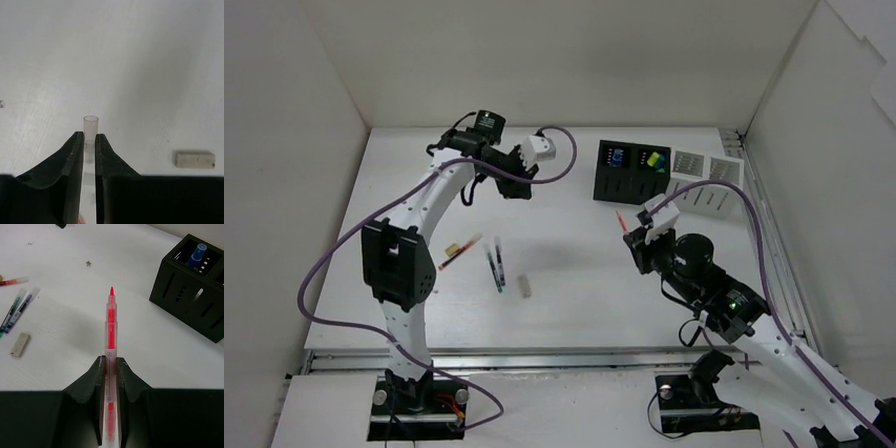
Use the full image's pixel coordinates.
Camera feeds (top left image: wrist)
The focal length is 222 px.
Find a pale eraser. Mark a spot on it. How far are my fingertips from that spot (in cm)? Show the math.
Where the fingertips would meet: at (88, 137), depth ~ 14.9 cm
Pale eraser: at (194, 158), depth ~ 30.5 cm
Forward = object depth - fingertip depth = 30.5 - 14.9 = 15.6 cm
Right of the fingertips ~ 14.2 cm
Down from the fingertips ~ 4.8 cm
Distance = sqrt(forward**2 + right**2 + down**2) = sqrt(15.6**2 + 14.2**2 + 4.8**2) = 21.6 cm
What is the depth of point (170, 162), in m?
0.32
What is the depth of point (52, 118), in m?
0.30
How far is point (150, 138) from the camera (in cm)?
31.1
